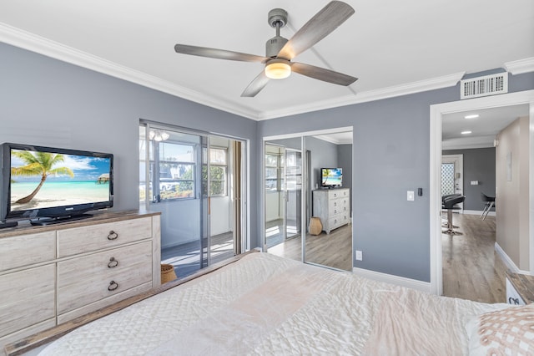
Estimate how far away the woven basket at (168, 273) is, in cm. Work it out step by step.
Edges: (167, 263), (167, 283)
Real size ~ 22.5 cm
Size in pixels = 283 - 263 = 20 px
Focal length ~ 240 px
Distance from the camera = focal length * real size / size in pixels = 240 * 22.5 / 20 = 270.0 cm
